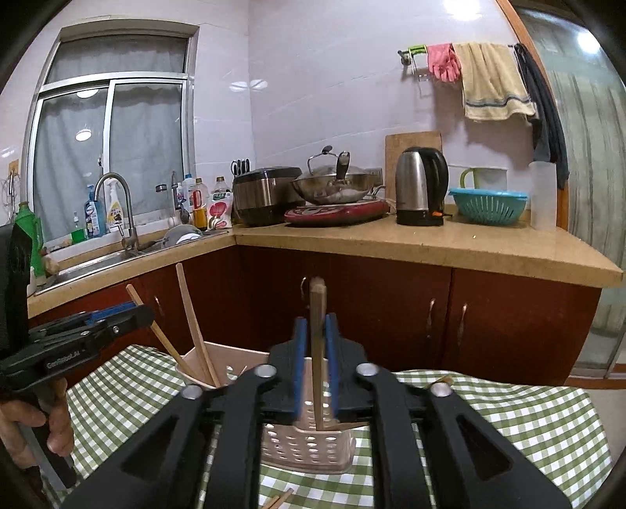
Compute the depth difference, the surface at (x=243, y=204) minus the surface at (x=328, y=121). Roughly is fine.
-16 cm

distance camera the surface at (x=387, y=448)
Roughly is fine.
4 cm

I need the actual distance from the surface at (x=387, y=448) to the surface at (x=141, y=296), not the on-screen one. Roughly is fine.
78 cm

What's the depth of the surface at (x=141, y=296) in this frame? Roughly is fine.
59 cm

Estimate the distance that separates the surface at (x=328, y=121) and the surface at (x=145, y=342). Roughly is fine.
126 cm

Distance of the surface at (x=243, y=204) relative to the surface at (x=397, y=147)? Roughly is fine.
70 cm

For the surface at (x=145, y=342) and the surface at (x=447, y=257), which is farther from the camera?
the surface at (x=145, y=342)

